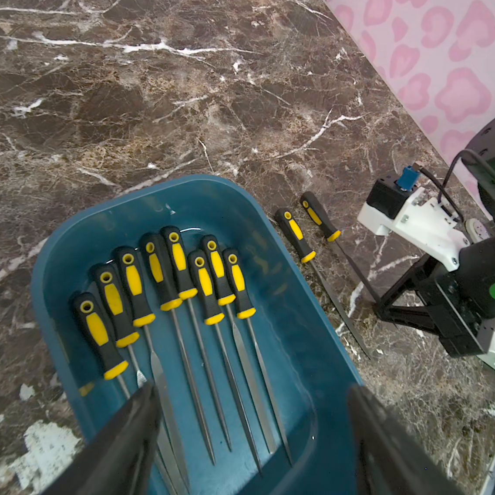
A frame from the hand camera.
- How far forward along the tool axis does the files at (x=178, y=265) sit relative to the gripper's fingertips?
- 0.15 metres
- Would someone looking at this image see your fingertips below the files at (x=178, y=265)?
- yes
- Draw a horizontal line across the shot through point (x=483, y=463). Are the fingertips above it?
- yes
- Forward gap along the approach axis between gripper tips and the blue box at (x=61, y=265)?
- 0.10 metres
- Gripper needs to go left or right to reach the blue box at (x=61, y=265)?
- left
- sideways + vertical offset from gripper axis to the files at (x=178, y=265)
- left: 0.06 metres, then down: 0.05 metres
